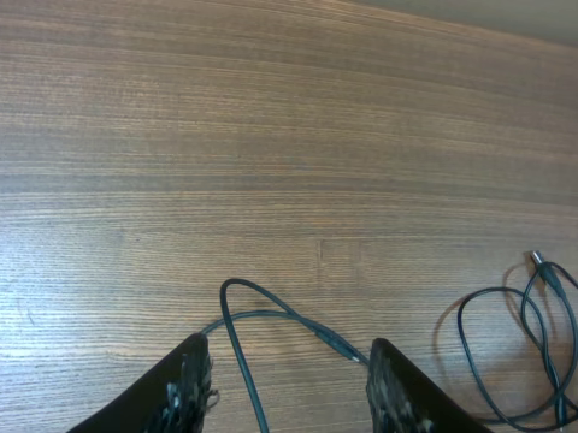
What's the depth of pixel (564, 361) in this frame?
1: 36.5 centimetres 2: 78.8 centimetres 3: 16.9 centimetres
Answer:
1: 36.5 centimetres
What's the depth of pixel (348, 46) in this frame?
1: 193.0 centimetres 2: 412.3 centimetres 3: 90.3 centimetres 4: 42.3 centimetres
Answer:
4: 42.3 centimetres
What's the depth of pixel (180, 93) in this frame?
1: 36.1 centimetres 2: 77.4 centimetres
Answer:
1: 36.1 centimetres
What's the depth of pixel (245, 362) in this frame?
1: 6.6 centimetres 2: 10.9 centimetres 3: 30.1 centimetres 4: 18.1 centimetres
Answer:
3: 30.1 centimetres
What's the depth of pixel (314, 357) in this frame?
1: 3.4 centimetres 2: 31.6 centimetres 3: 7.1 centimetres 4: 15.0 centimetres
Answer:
2: 31.6 centimetres
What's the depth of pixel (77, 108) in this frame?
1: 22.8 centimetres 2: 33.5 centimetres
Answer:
2: 33.5 centimetres
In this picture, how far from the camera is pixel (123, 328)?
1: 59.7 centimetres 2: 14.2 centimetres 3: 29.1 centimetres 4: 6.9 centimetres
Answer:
3: 29.1 centimetres
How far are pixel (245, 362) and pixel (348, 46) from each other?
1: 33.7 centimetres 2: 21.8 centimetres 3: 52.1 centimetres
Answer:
1: 33.7 centimetres
